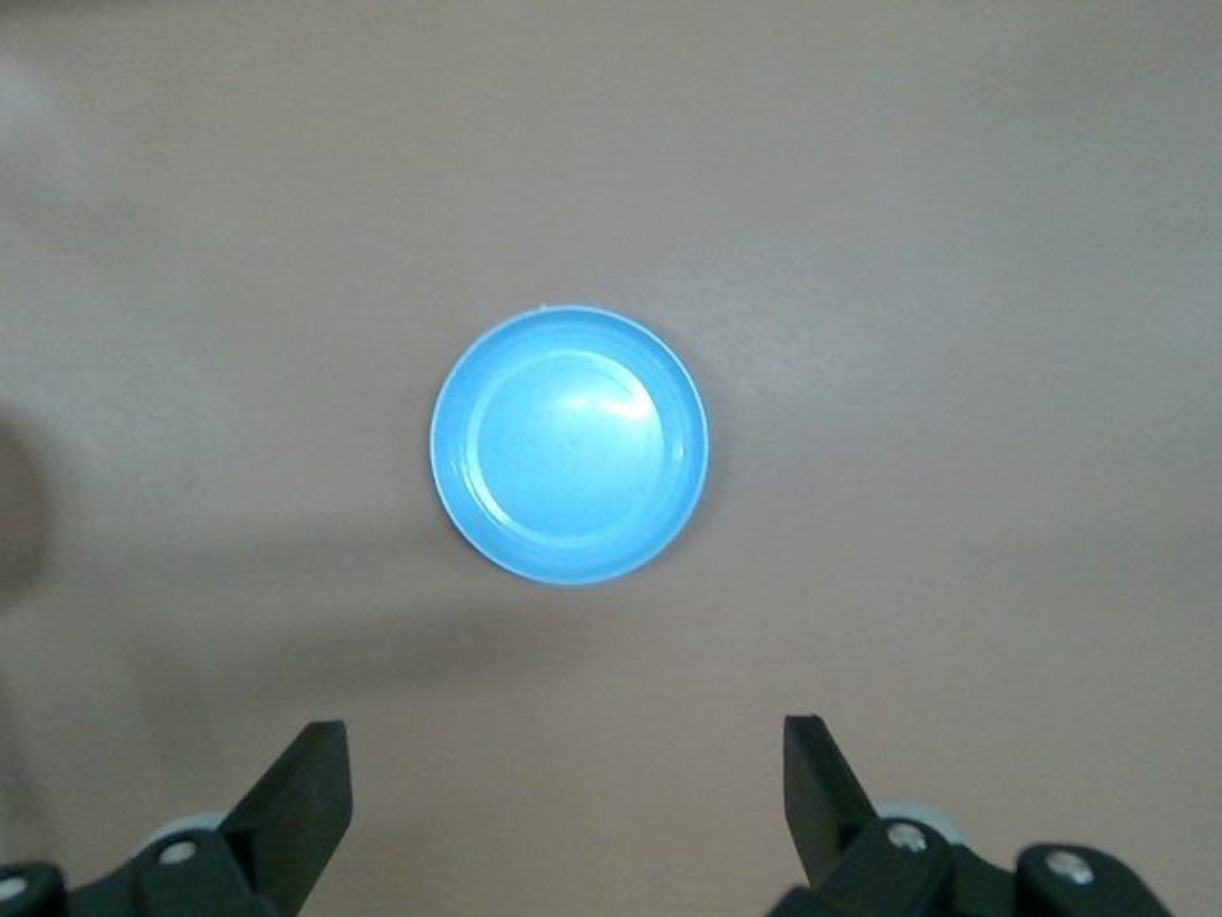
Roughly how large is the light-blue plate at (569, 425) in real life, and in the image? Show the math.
Actual span ≈ 20.0 cm
Edge pixels: (472, 543), (667, 347)
Span in pixels = √((667 − 472)² + (543 − 347)²) = 276 px
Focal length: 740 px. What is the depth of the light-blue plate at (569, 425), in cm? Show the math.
Depth = focal length × actual span ÷ span in pixels = 740 × 20.0 ÷ 276 = 53.6 cm
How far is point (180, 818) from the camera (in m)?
0.554
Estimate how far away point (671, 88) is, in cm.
53.9
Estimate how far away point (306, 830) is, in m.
0.128
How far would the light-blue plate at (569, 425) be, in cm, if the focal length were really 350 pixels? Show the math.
Depth = focal length × actual span ÷ span in pixels = 350 × 20.0 ÷ 276 = 25.4 cm
